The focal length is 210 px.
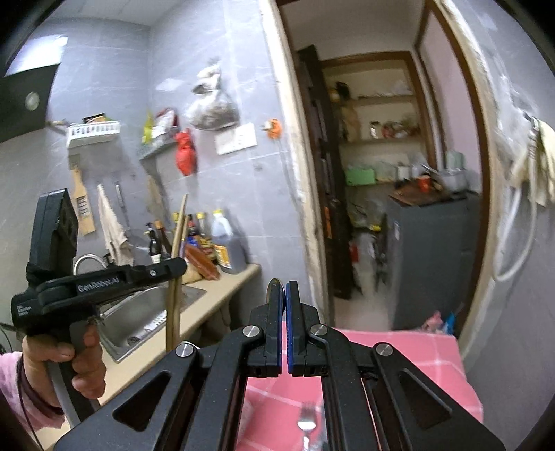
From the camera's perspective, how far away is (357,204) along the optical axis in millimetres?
1883

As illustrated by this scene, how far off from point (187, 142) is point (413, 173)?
65.00 inches

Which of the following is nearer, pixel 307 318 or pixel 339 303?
pixel 307 318

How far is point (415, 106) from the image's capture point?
4.401ft

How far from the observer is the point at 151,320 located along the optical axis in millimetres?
750

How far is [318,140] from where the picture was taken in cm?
135.6

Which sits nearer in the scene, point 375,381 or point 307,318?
point 375,381

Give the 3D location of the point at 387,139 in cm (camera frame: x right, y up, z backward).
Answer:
(94.7, 82.1, -155.2)

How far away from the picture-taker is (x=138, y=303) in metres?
0.751

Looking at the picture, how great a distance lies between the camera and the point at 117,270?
110 mm

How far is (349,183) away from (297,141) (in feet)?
3.851

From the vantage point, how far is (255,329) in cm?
7.8

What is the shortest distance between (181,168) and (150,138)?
25.4 centimetres

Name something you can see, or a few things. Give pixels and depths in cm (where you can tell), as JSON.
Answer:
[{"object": "steel sink", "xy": [138, 312], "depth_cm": 74.0}, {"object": "pink table", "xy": [409, 357]}, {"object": "metal fork", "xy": [307, 421]}]

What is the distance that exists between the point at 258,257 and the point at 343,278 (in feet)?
3.196

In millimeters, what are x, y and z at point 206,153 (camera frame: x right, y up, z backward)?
(-299, 331, -801)

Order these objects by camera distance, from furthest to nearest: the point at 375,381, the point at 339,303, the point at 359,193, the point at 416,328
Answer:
the point at 359,193 > the point at 339,303 > the point at 416,328 > the point at 375,381

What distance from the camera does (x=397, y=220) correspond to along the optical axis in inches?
38.97
